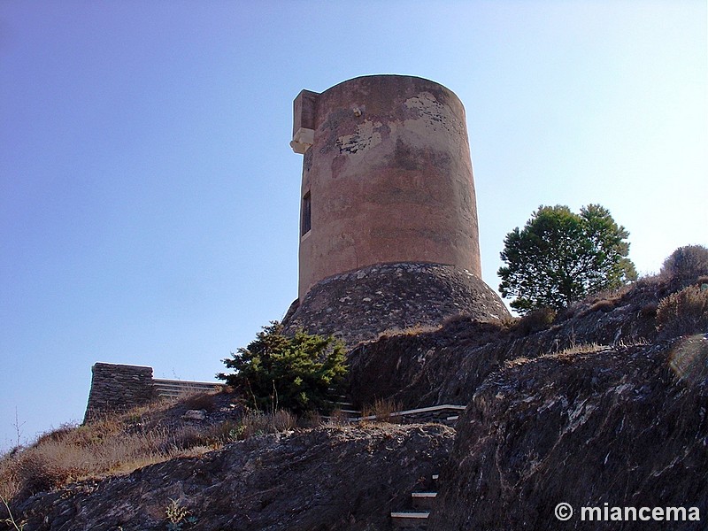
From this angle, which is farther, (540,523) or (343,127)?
(343,127)

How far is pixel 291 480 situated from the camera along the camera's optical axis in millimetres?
6195

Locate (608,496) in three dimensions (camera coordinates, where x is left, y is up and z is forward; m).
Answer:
(-1.47, -1.34, 3.67)

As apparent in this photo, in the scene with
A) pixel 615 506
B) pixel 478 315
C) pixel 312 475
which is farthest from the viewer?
pixel 478 315

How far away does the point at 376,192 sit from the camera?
563 inches

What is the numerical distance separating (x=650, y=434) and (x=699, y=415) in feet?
0.98

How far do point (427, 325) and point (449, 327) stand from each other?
1.33 metres

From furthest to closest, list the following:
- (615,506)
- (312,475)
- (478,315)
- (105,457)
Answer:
(478,315) → (105,457) → (312,475) → (615,506)

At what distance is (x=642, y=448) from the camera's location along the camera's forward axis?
3699 mm

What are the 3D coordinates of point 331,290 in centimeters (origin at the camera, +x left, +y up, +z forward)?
(49, -55, 1390)

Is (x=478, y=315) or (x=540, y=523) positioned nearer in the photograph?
(x=540, y=523)

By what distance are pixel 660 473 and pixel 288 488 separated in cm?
364

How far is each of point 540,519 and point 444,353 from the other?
20.3ft

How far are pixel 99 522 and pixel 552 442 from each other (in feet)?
15.2

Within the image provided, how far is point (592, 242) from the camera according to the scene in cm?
1652

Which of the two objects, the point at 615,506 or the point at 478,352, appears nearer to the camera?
the point at 615,506

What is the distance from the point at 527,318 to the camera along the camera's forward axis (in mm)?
10125

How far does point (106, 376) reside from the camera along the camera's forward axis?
14.1 m

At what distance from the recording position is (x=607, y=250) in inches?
649

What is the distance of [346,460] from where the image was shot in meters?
6.29

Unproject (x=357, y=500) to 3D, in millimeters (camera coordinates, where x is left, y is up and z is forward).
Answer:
(-29, -2194, 5922)

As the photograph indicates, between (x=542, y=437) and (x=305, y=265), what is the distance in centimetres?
1134

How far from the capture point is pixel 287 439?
675 centimetres
